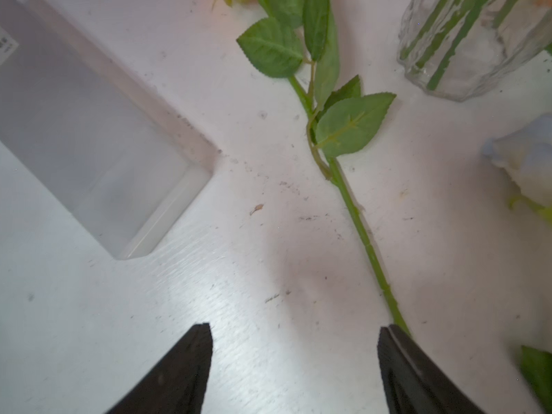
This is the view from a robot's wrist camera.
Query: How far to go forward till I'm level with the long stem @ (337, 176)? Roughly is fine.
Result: Roughly 9cm.
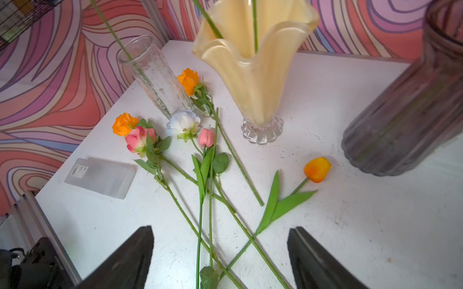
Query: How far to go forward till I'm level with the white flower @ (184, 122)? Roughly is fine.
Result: Roughly 30cm.
